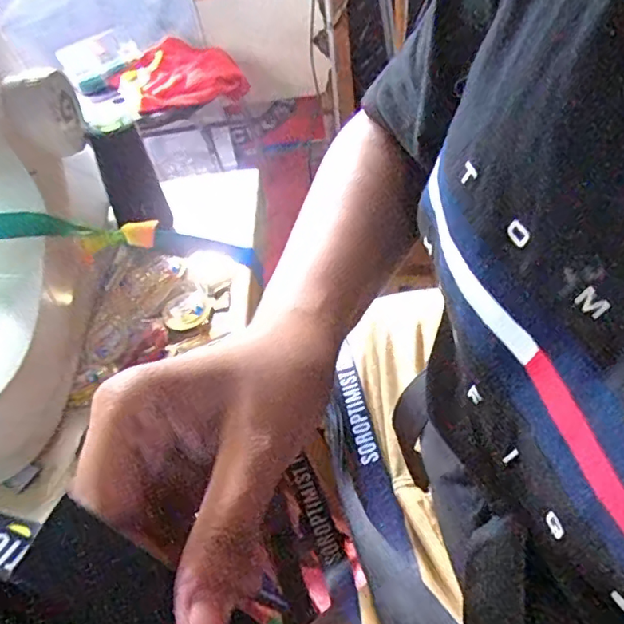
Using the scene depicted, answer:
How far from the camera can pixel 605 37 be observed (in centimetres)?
17.1

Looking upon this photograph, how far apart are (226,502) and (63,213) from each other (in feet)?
1.28

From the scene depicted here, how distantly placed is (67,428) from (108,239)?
0.485 ft

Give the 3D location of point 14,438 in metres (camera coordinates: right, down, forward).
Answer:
(-0.181, 0.077, 0.343)

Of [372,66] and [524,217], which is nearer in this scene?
[524,217]

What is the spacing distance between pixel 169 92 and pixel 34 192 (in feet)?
2.79

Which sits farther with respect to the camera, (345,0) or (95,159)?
(345,0)

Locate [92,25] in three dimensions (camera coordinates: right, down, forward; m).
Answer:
(-0.526, -0.684, 1.347)

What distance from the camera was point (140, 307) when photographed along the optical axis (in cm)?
44.2

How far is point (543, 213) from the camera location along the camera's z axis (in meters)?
0.20

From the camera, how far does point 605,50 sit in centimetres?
17.2

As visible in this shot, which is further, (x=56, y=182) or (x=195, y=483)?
(x=56, y=182)

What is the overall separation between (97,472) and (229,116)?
163.0 cm

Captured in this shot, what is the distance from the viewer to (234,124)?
1.69 meters

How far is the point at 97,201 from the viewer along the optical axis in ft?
1.64

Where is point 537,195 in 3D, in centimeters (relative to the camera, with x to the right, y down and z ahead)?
(7.9, -4.1, 19.7)

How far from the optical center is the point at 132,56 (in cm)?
130.3

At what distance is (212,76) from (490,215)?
3.838ft

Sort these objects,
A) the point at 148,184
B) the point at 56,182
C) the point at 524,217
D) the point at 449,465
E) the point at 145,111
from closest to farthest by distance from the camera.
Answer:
the point at 524,217, the point at 449,465, the point at 56,182, the point at 148,184, the point at 145,111

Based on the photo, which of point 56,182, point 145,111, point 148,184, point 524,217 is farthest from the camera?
point 145,111

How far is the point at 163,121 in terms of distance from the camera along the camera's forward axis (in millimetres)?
1240

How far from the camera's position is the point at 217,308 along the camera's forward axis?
452mm

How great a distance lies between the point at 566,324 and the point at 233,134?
5.381 ft
